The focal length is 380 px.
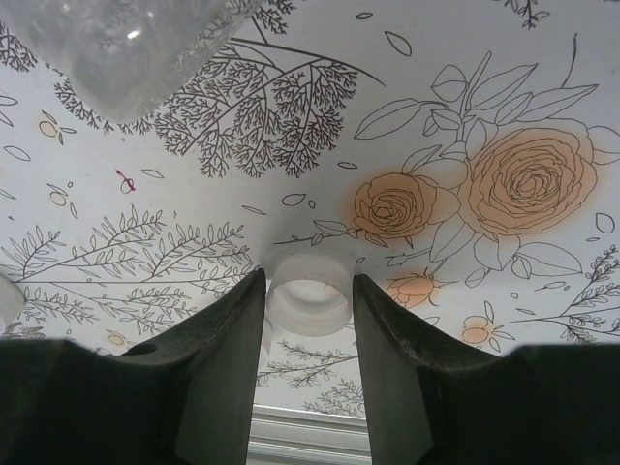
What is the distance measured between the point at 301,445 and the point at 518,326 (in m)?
0.156

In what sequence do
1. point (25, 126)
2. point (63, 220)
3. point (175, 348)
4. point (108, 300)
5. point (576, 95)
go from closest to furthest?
point (175, 348), point (576, 95), point (25, 126), point (63, 220), point (108, 300)

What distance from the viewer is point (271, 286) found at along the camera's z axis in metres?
0.151

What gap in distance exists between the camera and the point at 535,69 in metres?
0.098

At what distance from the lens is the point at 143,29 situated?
103 mm

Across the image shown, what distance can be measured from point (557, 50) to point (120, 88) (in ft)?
0.397

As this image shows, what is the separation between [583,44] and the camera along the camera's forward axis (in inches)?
3.70

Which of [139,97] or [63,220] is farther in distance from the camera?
[63,220]

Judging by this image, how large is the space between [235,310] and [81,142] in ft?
0.261

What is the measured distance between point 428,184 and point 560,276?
6.3cm

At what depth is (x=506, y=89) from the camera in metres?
0.102

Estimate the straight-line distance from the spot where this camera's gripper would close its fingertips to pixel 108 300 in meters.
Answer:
0.095

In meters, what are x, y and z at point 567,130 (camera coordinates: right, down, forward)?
(0.072, -0.028, 0.107)

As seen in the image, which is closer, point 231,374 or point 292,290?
point 231,374

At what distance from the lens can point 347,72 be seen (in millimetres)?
104

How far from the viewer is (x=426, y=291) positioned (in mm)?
148

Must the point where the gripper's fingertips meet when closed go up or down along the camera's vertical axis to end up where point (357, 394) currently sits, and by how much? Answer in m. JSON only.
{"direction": "down", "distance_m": 0.065}

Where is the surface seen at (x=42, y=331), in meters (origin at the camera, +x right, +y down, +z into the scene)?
(-0.138, 0.052, 0.193)

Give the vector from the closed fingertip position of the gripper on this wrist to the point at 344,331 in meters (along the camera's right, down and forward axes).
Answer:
(0.016, 0.025, 0.018)

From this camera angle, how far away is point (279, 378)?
0.195m

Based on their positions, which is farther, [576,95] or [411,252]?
[411,252]

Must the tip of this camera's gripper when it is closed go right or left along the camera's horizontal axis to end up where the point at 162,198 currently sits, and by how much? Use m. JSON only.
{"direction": "left", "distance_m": 0.052}

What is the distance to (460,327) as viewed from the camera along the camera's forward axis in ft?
0.520

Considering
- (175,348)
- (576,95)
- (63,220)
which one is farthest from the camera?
(63,220)

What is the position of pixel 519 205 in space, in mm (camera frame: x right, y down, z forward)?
(67, -8, 122)

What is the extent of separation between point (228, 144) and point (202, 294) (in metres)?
0.072

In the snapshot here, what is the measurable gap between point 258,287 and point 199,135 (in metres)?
0.054
